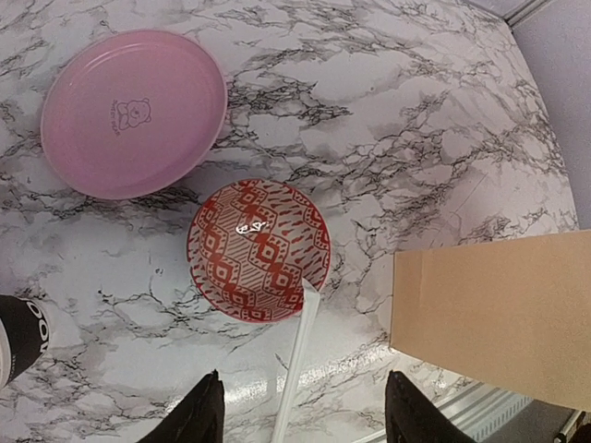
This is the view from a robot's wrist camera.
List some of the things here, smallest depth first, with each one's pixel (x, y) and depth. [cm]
1. brown cardboard box: [514, 315]; 17.9 cm
2. pink plastic plate: [133, 113]; 27.8 cm
3. red patterned bowl: [251, 245]; 29.1 cm

